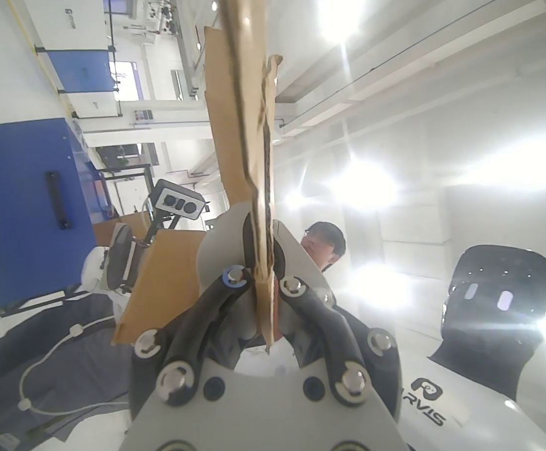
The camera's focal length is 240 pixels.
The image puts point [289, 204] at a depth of 7.73 meters.
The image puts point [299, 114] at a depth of 6.76 meters.
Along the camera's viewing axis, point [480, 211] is 4.24 meters out.
